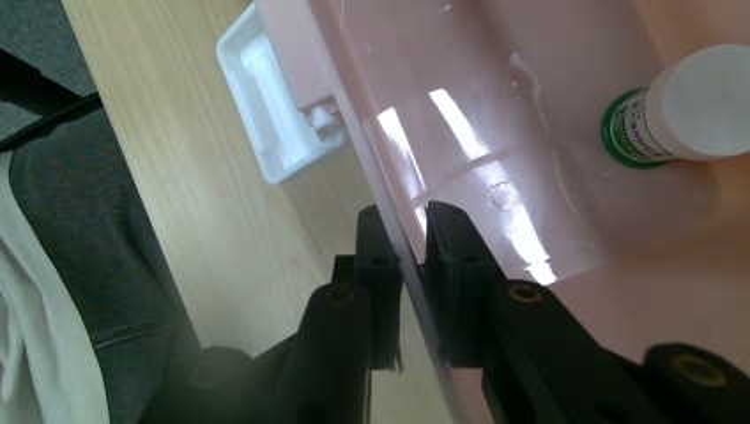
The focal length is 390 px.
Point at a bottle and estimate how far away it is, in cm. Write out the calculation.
Location: (678, 119)
Edges: (672, 65), (684, 158)
Size in pixels = √((684 − 672)² + (158 − 65)²) = 94 px
Real size ≈ 3.5 cm
Distance = focal length × real size / size in pixels = 390 × 3.5 / 94 = 14.5 cm
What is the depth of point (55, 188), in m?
0.296
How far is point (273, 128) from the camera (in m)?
0.105
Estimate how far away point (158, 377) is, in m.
0.304
